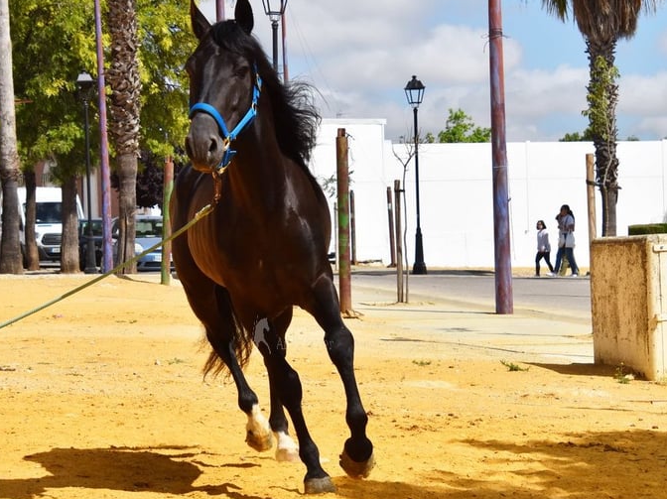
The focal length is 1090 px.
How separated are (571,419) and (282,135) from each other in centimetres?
342

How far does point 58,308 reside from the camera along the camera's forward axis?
679 inches

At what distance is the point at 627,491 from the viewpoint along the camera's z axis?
18.7 ft

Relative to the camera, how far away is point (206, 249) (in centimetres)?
626

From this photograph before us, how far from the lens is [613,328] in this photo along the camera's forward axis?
1067 cm

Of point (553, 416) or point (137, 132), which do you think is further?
point (137, 132)

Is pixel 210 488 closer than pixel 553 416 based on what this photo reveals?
Yes

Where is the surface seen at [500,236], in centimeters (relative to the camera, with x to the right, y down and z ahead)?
(268, -21, 1745)

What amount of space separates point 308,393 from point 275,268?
3784 mm

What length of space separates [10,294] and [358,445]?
14.9 metres

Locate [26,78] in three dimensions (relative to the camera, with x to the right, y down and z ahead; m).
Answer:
(-10.18, -5.66, 35.92)

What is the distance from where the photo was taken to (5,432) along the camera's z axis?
7625 millimetres

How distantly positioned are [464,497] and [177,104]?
112 feet

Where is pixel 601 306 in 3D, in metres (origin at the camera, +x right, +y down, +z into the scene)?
(2.68, 0.57, 10.89)

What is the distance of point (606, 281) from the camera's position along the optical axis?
10.7 m

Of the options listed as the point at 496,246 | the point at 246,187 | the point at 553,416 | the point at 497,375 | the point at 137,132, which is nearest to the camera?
the point at 246,187

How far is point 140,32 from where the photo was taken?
3749cm

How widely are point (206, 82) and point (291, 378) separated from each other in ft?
5.63

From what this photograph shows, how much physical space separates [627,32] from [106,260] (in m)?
16.0

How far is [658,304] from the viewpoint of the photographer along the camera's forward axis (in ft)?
32.5

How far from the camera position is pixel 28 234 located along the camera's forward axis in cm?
3674

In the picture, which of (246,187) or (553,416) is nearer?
(246,187)

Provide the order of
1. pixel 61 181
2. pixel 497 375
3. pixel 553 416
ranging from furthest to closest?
pixel 61 181
pixel 497 375
pixel 553 416
